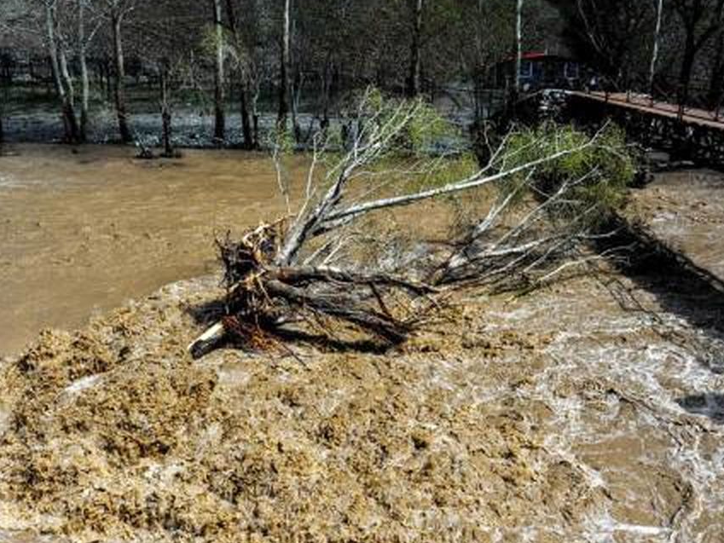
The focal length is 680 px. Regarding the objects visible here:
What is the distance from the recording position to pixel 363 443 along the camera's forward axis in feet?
29.5

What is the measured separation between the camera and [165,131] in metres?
28.2

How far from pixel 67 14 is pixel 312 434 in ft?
129

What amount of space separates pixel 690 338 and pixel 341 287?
6.35m

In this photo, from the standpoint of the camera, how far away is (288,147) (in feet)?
54.9

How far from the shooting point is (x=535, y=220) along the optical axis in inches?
681

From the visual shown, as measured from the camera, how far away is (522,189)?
688 inches

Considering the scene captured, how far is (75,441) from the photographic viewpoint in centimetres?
895

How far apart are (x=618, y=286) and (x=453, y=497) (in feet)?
27.2

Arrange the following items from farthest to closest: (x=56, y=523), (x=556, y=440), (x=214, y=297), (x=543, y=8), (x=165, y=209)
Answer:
(x=543, y=8) → (x=165, y=209) → (x=214, y=297) → (x=556, y=440) → (x=56, y=523)

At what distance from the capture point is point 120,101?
3074cm

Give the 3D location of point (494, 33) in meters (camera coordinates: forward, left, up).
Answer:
(35.91, -6.93, 12.43)

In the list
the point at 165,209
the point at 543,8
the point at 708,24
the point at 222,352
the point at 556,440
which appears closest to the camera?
the point at 556,440

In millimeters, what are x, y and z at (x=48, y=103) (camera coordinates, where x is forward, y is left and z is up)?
(42366, 18677, 9994)

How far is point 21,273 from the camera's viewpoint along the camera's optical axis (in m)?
14.8

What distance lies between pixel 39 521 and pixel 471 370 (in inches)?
250

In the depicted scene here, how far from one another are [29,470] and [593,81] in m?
30.7

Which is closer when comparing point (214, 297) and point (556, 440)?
point (556, 440)

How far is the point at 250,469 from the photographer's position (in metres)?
8.34

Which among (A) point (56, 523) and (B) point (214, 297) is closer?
(A) point (56, 523)

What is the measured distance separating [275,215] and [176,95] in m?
29.1

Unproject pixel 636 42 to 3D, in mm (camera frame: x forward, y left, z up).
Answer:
(40483, -16402, 13692)

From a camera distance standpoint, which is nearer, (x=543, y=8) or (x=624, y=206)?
(x=624, y=206)
